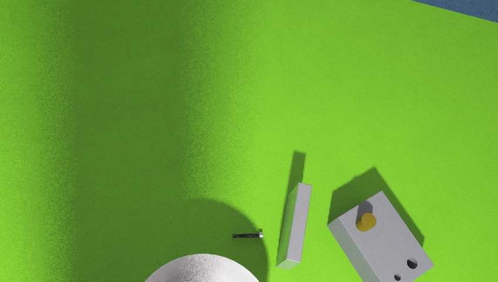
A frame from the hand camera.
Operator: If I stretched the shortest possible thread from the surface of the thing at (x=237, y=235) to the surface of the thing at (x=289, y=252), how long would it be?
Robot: Roughly 2.1 cm
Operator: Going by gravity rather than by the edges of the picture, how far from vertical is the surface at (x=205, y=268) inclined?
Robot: Roughly 7 deg
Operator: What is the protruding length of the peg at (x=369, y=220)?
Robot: Roughly 1.9 cm
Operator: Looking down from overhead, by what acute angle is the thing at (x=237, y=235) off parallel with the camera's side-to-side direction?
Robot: Roughly 3 deg
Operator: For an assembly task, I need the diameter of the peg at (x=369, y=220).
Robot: Roughly 1.7 cm
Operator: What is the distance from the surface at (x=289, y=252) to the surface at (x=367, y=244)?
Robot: Roughly 9.5 cm
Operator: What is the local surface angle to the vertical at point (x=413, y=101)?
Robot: Roughly 90 deg
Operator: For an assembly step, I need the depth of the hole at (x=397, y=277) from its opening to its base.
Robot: Roughly 0.8 cm
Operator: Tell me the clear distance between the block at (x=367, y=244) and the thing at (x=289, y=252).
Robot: Roughly 3.8 cm
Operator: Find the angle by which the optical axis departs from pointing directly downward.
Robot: Roughly 24 deg
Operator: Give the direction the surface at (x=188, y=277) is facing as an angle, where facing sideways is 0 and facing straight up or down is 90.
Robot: Roughly 90 deg
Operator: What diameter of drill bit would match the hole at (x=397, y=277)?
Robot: Roughly 0.8 cm
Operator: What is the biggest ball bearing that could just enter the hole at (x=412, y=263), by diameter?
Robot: Roughly 1.3 cm
